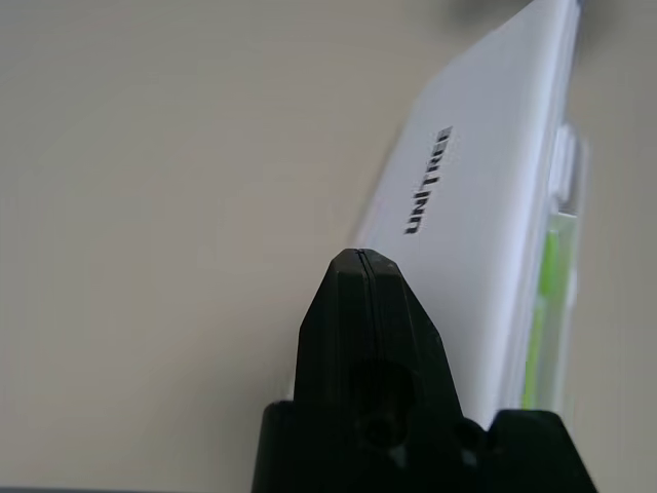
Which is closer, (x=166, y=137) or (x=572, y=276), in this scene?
(x=572, y=276)

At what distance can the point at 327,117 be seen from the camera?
25.3 centimetres

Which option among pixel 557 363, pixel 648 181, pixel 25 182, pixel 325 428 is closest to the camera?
pixel 325 428

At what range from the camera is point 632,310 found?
169 mm

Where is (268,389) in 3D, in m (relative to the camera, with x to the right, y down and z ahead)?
(-0.025, 0.058, 0.167)

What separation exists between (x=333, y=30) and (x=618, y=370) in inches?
10.89

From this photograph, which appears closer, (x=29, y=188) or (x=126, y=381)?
(x=126, y=381)

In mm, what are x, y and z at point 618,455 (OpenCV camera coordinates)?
(103, 74, 144)

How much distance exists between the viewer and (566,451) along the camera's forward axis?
0.197 ft

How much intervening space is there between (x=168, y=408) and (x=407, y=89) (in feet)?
0.73

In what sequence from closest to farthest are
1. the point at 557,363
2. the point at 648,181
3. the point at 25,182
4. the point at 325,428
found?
the point at 325,428 < the point at 557,363 < the point at 648,181 < the point at 25,182

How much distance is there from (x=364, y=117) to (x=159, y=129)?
13.2 cm

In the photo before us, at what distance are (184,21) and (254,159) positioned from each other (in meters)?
0.18

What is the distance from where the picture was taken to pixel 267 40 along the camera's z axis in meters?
0.30

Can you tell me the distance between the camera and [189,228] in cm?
21.6

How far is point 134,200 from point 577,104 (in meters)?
0.26

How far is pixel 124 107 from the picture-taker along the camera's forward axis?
0.28m

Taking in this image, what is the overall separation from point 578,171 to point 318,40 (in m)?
0.20

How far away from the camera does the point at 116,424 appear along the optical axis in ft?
0.55

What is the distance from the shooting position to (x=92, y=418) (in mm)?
170

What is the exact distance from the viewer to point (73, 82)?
0.989 ft

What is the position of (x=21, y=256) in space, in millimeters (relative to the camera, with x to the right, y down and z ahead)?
(-167, 4, 219)

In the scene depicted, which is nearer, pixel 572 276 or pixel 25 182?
pixel 572 276
